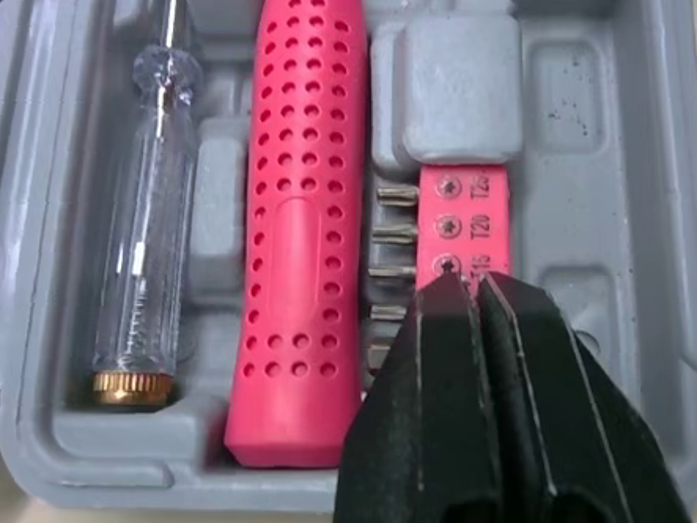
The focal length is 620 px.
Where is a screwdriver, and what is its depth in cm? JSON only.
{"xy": [296, 391], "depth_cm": 9.9}
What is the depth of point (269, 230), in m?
0.107
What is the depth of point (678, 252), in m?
0.101
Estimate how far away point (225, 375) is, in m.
0.117
